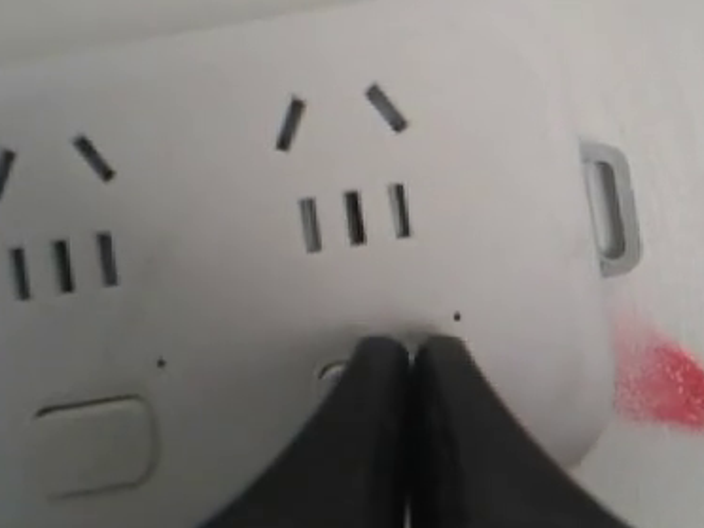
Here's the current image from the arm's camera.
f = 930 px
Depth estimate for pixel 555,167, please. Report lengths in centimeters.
14 cm
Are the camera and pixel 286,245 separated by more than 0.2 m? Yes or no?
No
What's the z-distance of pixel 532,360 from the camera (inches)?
5 in
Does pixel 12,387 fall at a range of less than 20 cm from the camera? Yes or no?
Yes
